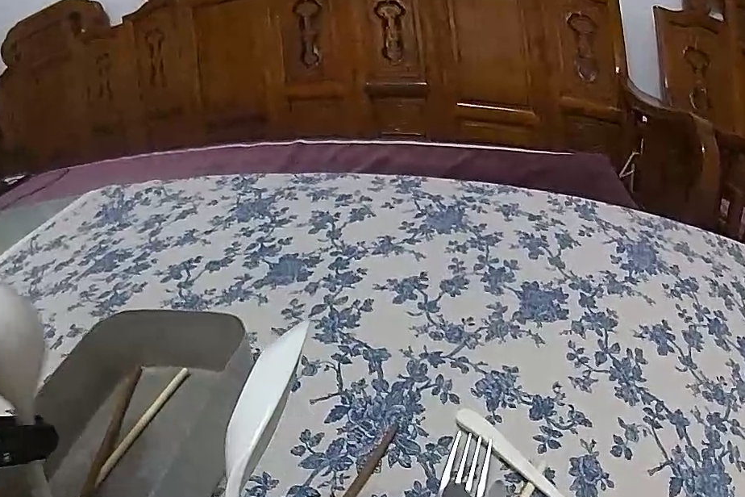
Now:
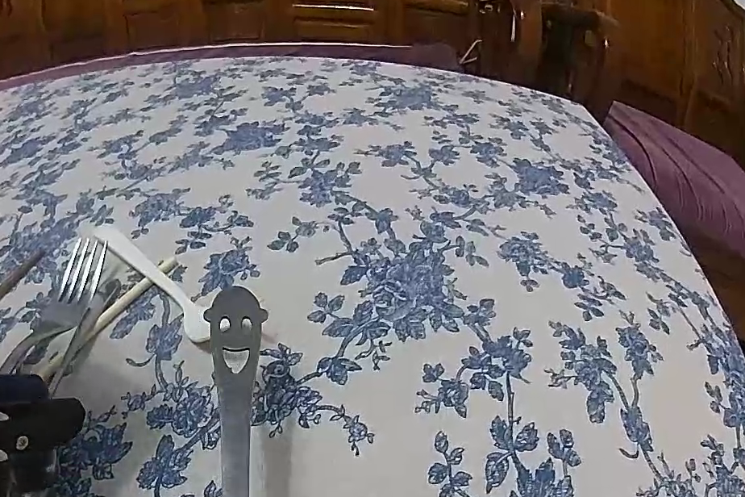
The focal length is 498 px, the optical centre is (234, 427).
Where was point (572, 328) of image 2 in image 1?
out of view
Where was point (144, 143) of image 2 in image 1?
[438, 293]
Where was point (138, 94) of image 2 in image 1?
[387, 219]
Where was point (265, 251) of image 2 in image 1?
[612, 458]
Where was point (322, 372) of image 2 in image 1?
out of view
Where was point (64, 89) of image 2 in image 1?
[286, 193]
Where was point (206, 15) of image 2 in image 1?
[372, 108]
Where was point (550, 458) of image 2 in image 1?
out of view
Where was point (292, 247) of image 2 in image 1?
[629, 454]
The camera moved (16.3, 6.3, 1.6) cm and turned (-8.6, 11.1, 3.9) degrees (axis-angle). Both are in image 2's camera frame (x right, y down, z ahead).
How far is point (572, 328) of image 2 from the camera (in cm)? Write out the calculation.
In image 1: out of view, so can't triangulate
Depth ≈ 21.3 cm
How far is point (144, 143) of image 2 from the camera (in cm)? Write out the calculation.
In image 1: (438, 293)
Lens distortion: too large to triangulate
Depth ≈ 37.0 cm
